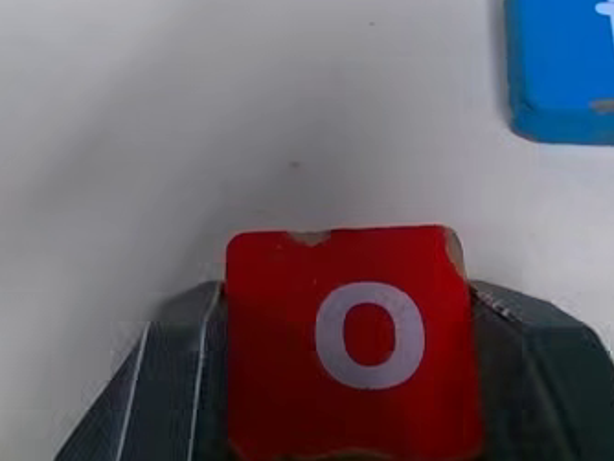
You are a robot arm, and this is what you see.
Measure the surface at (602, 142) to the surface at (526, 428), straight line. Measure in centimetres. 6.1 centimetres.
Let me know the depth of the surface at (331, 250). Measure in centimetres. 10.0 centimetres.
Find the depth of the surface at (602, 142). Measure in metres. 0.121 metres.
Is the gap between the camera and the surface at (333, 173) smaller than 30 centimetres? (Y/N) Y.
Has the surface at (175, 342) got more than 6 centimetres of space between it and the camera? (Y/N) Y.
